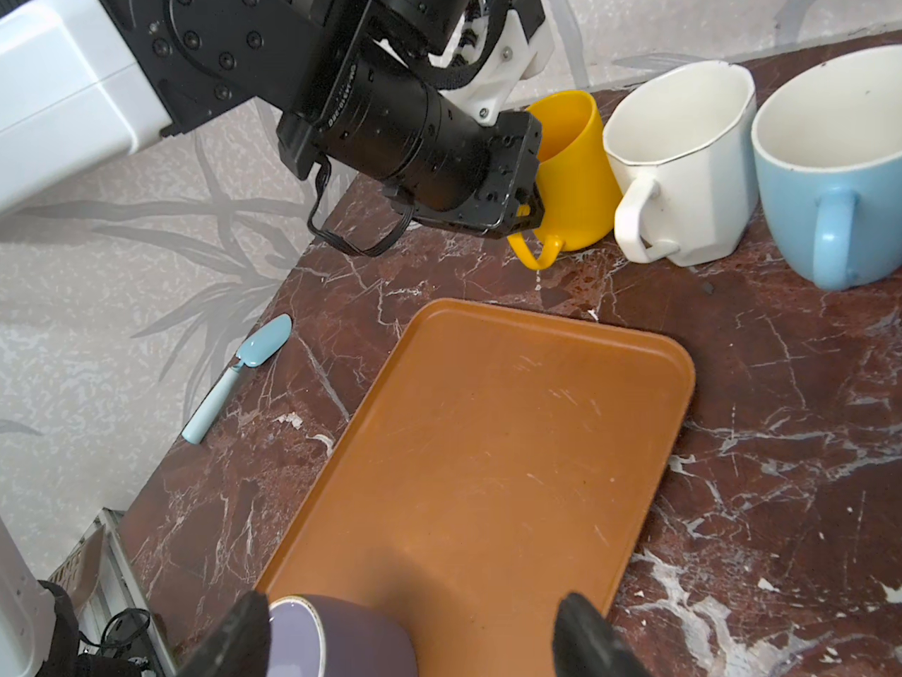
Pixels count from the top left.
Which way should the gripper move sideways to back away from the handle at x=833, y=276, left or right, from the camera's view? Answer: left
Nudging the yellow mug sideways with fingers on its left side in the camera's view: toward the gripper or away from the gripper? Answer: away from the gripper
Cutting away the image from the bottom up, is the light blue cup gone before the handle? Answer: no
In a swap of the handle and the yellow mug, is the handle's trip across the image toward the right or left? Answer: left
To approach the light blue cup from its side facing toward the gripper, should you come in from the left or right, in the camera's view? Answer: left
If a level laser beam moves upward across the image from its bottom, which of the light blue cup or the handle does it cross first? Answer: the handle
